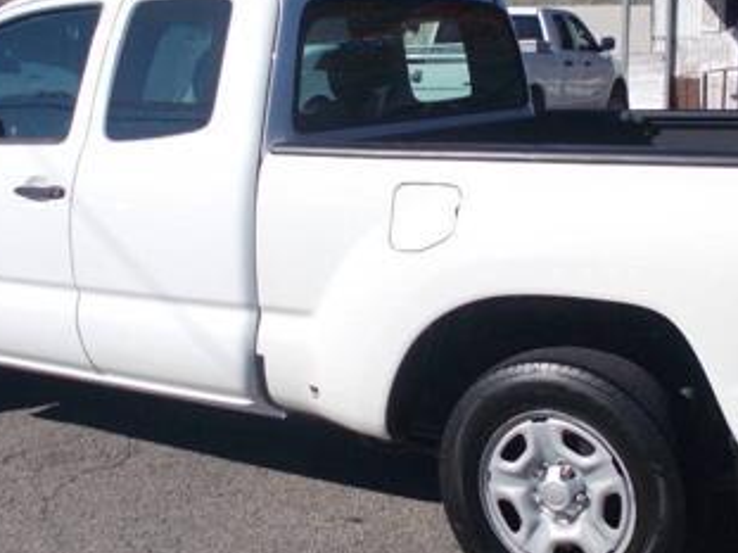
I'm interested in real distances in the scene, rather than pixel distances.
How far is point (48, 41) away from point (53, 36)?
0.12 feet

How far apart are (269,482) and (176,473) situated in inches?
15.5

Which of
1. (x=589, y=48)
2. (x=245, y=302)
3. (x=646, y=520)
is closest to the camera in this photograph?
(x=646, y=520)

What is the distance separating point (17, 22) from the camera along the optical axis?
4.70m

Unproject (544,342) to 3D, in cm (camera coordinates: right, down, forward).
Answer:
(52, 20, 356)

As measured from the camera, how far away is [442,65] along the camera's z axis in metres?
5.06

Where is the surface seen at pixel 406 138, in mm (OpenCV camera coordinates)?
(141, -508, 4413)

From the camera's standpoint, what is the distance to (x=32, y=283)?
4.54 metres

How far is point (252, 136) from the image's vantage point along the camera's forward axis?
388 centimetres

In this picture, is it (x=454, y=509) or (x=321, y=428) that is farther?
(x=321, y=428)

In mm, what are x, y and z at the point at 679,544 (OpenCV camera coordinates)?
(851, 734, 3269)

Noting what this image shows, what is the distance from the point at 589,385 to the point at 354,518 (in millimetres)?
1345

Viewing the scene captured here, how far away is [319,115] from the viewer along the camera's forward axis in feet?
13.7

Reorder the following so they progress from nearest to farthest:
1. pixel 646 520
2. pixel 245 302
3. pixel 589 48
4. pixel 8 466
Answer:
pixel 646 520 → pixel 245 302 → pixel 8 466 → pixel 589 48

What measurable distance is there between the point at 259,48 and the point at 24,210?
3.83 feet

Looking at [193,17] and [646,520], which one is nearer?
[646,520]

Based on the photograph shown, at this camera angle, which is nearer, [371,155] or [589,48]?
[371,155]

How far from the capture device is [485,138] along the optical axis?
4.77 metres

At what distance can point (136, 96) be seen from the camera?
4.27 metres

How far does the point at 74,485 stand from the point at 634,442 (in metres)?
2.39

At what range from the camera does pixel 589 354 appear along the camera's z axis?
11.0 ft

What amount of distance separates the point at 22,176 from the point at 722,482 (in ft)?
8.90

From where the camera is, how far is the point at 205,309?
13.2ft
